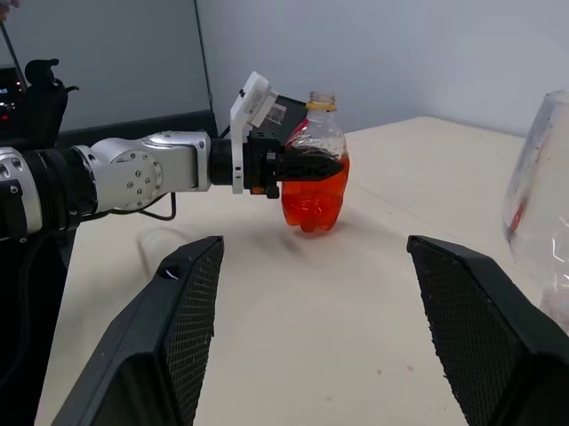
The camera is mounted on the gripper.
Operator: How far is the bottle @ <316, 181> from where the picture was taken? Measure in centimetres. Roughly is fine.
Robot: Approx. 37 centimetres.
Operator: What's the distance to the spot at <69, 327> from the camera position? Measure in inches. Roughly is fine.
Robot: Approx. 12 inches.
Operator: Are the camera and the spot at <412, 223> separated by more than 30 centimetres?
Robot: Yep.
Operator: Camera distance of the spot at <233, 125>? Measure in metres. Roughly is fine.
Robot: Approx. 0.34 metres.
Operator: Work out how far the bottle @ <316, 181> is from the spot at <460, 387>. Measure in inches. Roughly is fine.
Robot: Approx. 12 inches.
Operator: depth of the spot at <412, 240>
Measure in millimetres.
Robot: Approx. 103 millimetres.
